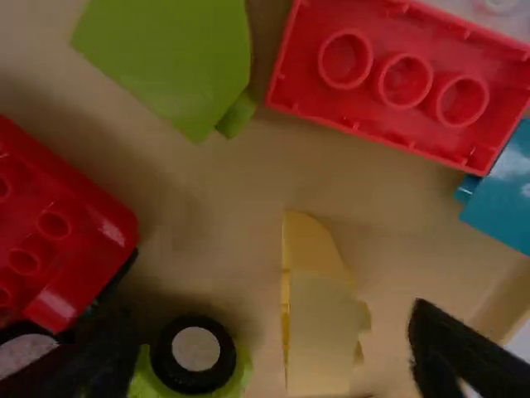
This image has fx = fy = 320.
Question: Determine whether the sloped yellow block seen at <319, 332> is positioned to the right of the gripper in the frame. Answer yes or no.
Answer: Yes.

